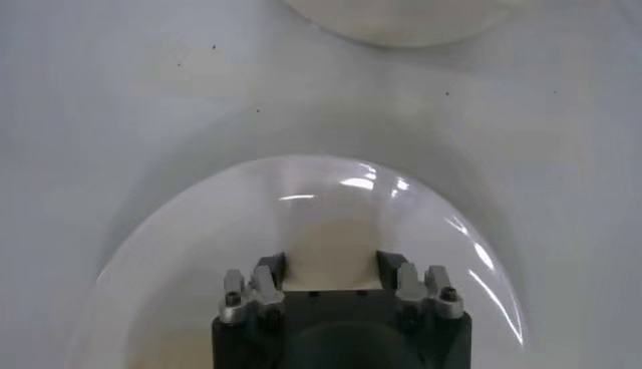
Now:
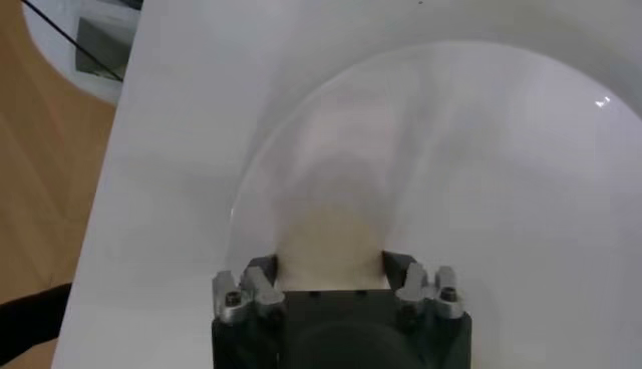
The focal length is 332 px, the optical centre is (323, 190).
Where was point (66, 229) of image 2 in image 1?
out of view
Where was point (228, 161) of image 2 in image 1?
[77, 287]
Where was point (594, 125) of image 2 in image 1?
[424, 215]
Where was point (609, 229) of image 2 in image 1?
hidden
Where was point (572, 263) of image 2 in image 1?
hidden
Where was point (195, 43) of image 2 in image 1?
[31, 168]
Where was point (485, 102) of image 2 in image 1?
[324, 204]
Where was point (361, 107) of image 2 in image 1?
[203, 224]
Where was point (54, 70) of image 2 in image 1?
out of view
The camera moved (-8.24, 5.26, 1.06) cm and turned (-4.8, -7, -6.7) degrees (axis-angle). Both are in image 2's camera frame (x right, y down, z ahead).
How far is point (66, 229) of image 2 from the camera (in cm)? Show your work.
Match in image 1: out of view, so can't triangulate
Depth ≈ 104.8 cm
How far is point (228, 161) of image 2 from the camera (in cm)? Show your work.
Match in image 1: (77, 287)
Lens distortion: small
Without the rotation = (77, 287) rotated by (4.8, 7, 6.7) degrees = (131, 227)
Parallax in x = 131 − 228 = -97 px
Pixels from centre = 131 − 323 = -192 px
Depth = (focal length × move right − pixels from centre × move ahead) ÷ parallax = (332 × (-8.24) − (-192) × 1.06) ÷ (-97) = (-2735.68 − (-203.52)) ÷ (-97) = -2532.16 ÷ (-97) = 26.1 cm
